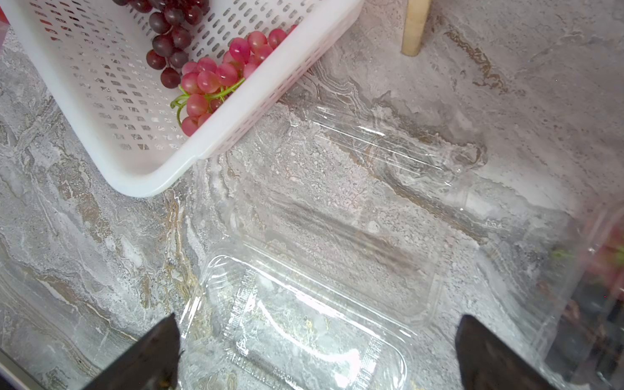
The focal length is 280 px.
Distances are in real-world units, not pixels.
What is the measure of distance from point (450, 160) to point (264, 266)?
0.634ft

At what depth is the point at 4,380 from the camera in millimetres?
354

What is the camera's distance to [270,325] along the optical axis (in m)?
0.277

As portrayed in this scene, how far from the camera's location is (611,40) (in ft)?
0.701

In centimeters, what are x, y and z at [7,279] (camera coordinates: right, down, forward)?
(-37.7, 9.6, 35.7)

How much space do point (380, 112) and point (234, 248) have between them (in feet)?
0.613

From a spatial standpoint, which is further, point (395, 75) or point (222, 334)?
point (222, 334)

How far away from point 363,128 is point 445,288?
146 mm

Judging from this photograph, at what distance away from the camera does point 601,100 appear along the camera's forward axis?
0.216m

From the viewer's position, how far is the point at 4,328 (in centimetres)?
35.7

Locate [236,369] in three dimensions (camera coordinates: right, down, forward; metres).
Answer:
(-0.073, 0.155, 0.285)

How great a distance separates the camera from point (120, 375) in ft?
0.249

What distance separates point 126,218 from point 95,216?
0.044 meters

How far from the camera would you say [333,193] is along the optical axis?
264 mm

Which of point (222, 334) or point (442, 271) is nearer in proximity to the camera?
point (442, 271)

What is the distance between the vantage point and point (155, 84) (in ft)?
0.942
